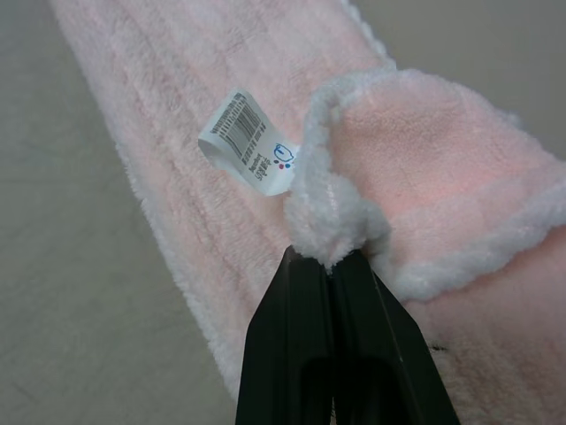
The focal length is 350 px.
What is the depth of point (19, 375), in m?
0.114
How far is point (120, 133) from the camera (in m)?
0.139
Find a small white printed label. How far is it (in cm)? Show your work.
Pixel: (252, 141)
Edge pixels: (215, 113), (289, 187)
Size in pixels = √((289 - 215)² + (187 - 113)²) = 105 px
Real size ≈ 2.7 cm
Depth = focal length × real size / size in pixels = 350 × 2.7 / 105 = 9.0 cm
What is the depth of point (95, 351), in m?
0.120
